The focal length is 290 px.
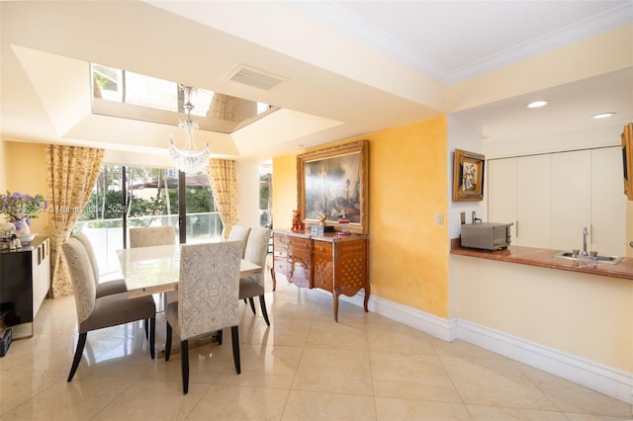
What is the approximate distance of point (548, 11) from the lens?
1.84 metres

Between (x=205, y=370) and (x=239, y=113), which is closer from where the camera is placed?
(x=205, y=370)

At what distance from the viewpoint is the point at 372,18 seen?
1939 millimetres

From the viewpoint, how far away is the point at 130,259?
3.04 meters

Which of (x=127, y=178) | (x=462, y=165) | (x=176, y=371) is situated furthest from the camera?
(x=127, y=178)

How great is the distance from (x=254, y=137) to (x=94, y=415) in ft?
12.4

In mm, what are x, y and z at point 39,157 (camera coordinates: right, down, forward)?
(-3912, -746, 4086)

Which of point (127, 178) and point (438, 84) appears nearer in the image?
point (438, 84)

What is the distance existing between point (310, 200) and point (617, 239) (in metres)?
3.83

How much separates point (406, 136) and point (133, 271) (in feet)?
9.88

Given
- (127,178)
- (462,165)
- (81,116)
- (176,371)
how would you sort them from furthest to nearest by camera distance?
(127,178) → (81,116) → (462,165) → (176,371)

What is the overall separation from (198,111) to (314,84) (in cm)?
342

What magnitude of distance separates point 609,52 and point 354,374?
286 cm

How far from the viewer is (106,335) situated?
2.96 metres

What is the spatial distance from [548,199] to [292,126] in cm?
360

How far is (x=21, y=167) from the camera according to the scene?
13.1 ft

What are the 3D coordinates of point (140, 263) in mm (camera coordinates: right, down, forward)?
(-1726, 520, 2850)

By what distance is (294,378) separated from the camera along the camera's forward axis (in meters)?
2.25

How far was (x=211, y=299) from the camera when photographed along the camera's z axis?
218 cm

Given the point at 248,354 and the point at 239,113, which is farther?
the point at 239,113

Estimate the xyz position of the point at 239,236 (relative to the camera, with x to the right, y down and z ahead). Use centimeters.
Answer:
(-102, 35, 386)

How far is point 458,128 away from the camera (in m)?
2.94

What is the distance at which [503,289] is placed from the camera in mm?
2662
